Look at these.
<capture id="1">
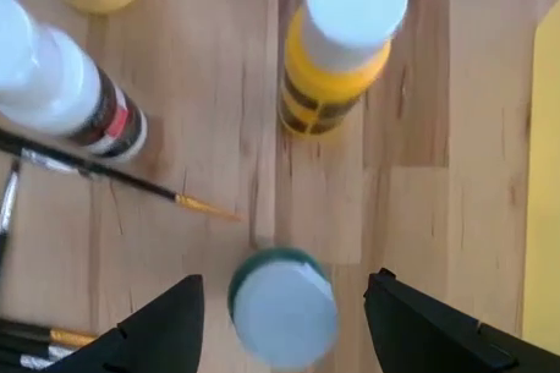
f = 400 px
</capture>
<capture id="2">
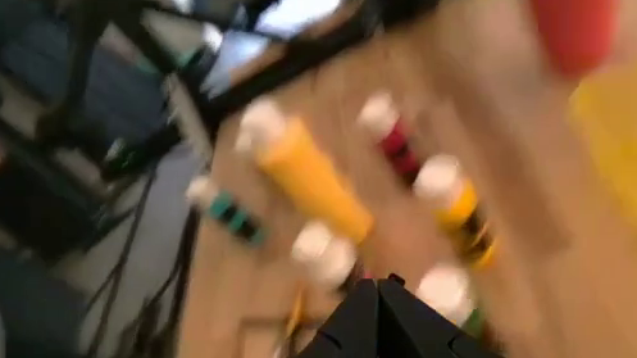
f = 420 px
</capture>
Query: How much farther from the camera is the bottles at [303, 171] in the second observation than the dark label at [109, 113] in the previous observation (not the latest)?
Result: 18.2 cm
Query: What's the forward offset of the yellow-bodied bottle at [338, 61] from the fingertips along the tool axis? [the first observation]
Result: 2.8 cm
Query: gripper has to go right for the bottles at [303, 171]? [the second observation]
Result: no
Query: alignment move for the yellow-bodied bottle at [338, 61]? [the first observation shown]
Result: 1.4 cm to the right, 5.9 cm up
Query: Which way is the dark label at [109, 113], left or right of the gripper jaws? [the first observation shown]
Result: left
